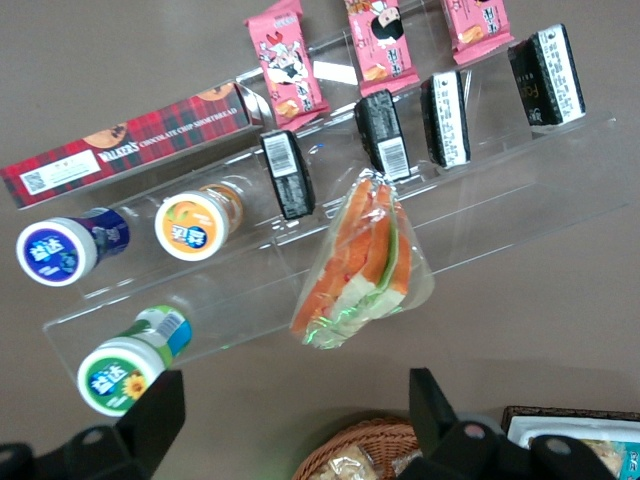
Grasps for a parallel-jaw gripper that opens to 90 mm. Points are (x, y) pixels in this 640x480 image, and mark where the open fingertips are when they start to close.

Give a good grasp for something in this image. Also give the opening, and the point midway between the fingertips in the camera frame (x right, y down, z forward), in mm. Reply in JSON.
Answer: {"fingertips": [[54, 205], [94, 284]], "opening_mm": 76, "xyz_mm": [-220, 5, 337]}

